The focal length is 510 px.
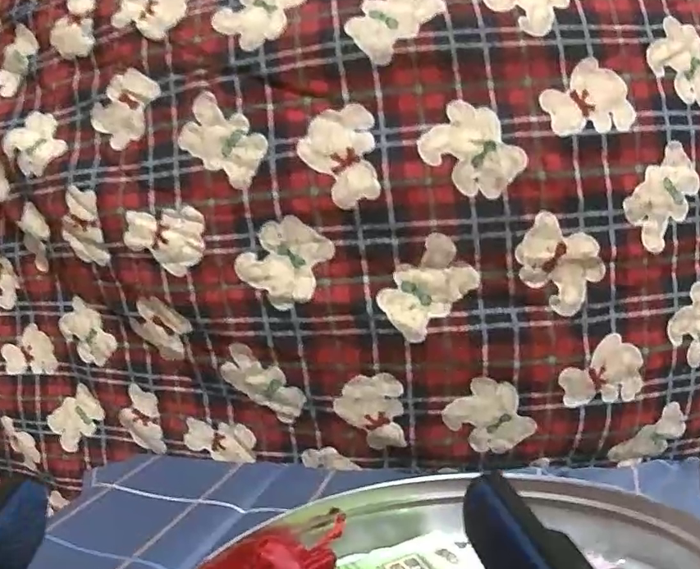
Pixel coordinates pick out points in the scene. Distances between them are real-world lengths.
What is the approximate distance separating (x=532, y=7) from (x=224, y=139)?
267mm

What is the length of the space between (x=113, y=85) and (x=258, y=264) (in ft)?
0.699

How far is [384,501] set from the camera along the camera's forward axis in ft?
0.873

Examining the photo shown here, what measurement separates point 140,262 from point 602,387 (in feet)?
1.305

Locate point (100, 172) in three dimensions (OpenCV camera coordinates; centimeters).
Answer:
(-21.4, -10.3, 39.5)

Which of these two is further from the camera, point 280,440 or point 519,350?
point 280,440

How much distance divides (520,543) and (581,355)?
313 millimetres

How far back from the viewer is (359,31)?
1.136 feet

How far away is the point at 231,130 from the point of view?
1.231 ft

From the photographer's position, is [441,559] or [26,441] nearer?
[441,559]

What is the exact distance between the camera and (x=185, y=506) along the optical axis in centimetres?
35.0

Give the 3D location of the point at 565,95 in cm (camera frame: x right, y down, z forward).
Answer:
(16.5, -14.0, 33.1)

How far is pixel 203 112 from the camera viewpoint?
378mm

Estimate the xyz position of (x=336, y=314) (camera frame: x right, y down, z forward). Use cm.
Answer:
(-1.0, 2.2, 38.3)

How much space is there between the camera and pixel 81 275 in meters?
0.435

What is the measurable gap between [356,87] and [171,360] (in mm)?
290

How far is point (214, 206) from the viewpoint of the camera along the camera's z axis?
386 mm

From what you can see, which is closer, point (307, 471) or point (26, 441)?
point (307, 471)

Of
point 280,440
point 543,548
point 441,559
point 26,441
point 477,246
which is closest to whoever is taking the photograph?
point 543,548

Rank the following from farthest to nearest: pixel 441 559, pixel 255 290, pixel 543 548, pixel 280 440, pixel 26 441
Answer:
pixel 26 441 > pixel 280 440 > pixel 255 290 > pixel 441 559 > pixel 543 548

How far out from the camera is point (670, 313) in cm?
34.3

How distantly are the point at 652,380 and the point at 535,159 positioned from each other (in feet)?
0.655

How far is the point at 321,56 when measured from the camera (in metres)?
0.354
